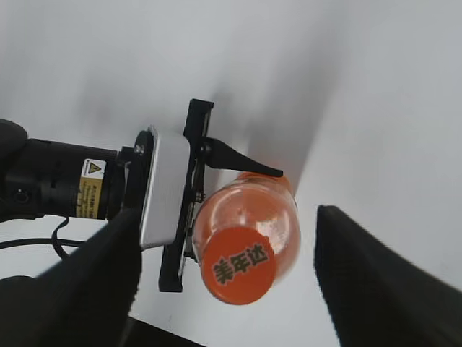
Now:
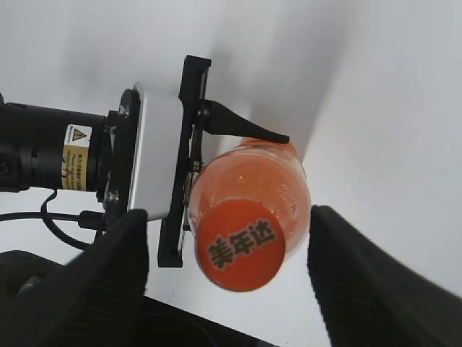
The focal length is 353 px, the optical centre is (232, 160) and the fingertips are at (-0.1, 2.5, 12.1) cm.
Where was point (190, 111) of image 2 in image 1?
[194, 147]
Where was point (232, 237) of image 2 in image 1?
[233, 258]
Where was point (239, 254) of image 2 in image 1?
[238, 272]
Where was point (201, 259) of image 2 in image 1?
[206, 277]
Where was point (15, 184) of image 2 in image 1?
[32, 212]
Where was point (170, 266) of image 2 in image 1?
[171, 291]
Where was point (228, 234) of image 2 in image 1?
[229, 255]
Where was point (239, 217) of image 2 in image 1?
[238, 241]
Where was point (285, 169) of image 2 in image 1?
[278, 201]
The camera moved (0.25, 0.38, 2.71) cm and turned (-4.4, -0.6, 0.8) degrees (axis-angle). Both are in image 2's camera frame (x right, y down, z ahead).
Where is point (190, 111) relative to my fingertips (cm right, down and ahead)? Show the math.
Same point in image 1: (194, 147)
Lens distortion: small
Without the rotation = (194, 147) rotated by (4.4, 0.6, -0.8) degrees = (197, 120)
Disparity in y = 120 - 111 = 9 px, too small to triangulate
Depth ~ 25.8 cm
Right of the camera = (x - centre x) * depth / focal length = (190 - 232) * 25.8 / 353 = -3.1 cm
Down from the camera = (y - centre y) * depth / focal length = (111 - 160) * 25.8 / 353 = -3.6 cm
From the fingertips = (right, down, depth) - fingertips = (-3.1, -3.6, 25.8) - (-0.1, 2.5, 12.1) = (-3.0, -6.1, 13.7) cm
Would the fingertips close on that exact spot? no
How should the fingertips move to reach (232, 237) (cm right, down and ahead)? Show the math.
Same point in image 1: (233, 258)
Lens distortion: small
Without the rotation = (233, 258) rotated by (4.4, 0.6, -0.8) degrees = (238, 229)
Disparity in y = 229 - 237 = -8 px, too small to triangulate
Depth ~ 11.3 cm
Right of the camera = (x - centre x) * depth / focal length = (232 - 232) * 11.3 / 353 = 0.0 cm
Down from the camera = (y - centre y) * depth / focal length = (237 - 160) * 11.3 / 353 = 2.5 cm
From the fingertips = (right, down, depth) - fingertips = (0.0, 2.5, 11.3) - (-0.1, 2.5, 12.1) = (0.1, 0.0, -0.8) cm
Would the fingertips close on that exact spot? yes
